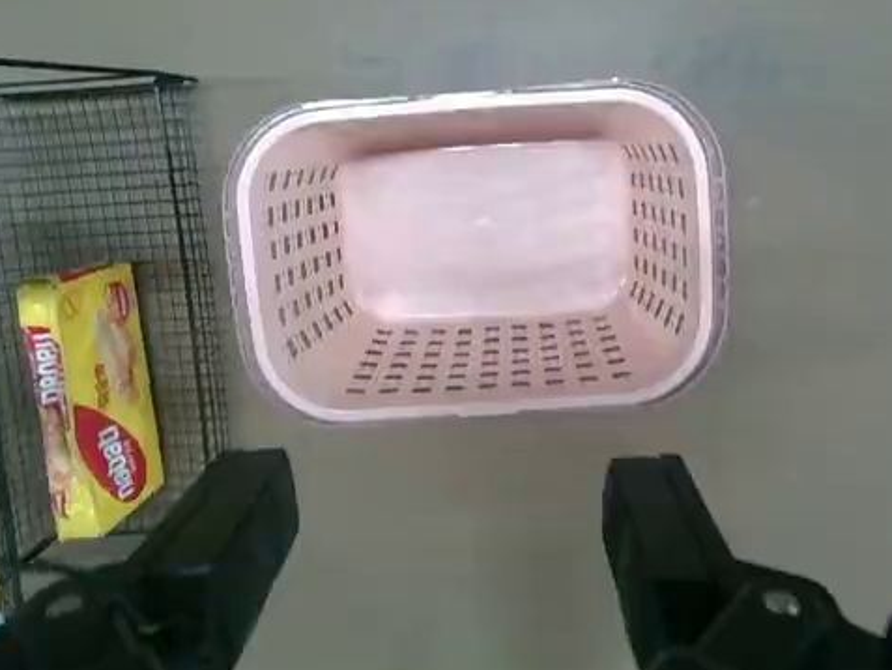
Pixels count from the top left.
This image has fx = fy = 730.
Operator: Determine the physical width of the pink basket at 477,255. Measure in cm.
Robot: Approximately 19.6 cm.
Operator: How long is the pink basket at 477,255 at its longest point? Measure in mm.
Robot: It's about 297 mm long.
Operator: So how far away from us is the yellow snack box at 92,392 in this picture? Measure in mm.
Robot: Roughly 555 mm from the viewpoint.
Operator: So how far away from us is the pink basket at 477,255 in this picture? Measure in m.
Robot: The pink basket at 477,255 sits about 0.603 m away.
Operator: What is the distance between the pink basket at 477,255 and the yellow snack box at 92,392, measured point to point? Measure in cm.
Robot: approx 31.8 cm
